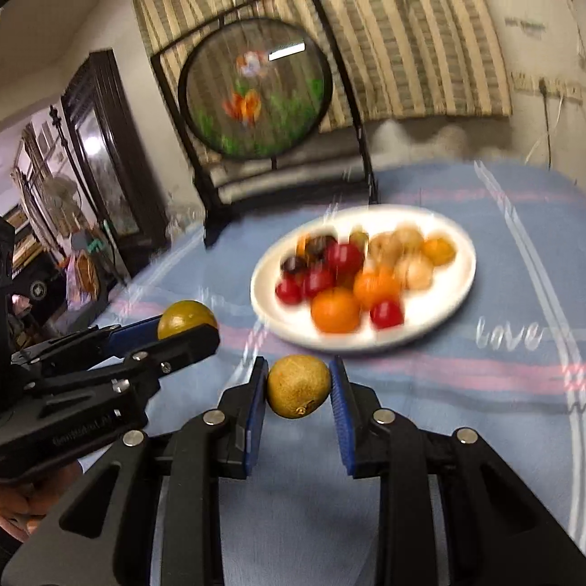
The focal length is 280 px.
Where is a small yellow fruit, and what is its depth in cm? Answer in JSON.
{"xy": [182, 316], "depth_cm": 14.9}
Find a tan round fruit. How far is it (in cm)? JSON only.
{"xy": [299, 381], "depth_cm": 10.4}
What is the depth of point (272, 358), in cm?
26.5
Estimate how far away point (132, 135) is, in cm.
120.1
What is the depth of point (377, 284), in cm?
24.4
